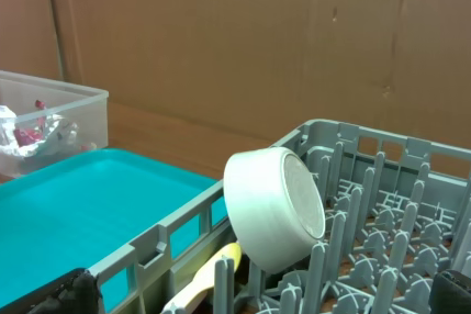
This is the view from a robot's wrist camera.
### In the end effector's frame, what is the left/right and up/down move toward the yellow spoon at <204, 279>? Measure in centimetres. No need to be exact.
The sideways and vertical offset from the gripper's axis to the yellow spoon at <204, 279> is 5 cm to the left and 14 cm down.

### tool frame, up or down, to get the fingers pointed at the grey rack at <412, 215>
For pointing at the grey rack at <412, 215>, the required vertical shift in the gripper's frame is down.

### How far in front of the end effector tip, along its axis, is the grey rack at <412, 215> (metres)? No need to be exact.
Close to 0.25 m.

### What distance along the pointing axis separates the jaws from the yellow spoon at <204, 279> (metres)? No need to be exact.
0.15 m ahead.

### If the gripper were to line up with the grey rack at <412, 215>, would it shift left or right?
The answer is right.

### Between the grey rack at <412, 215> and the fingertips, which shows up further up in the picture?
In the picture, the grey rack at <412, 215> appears further up.

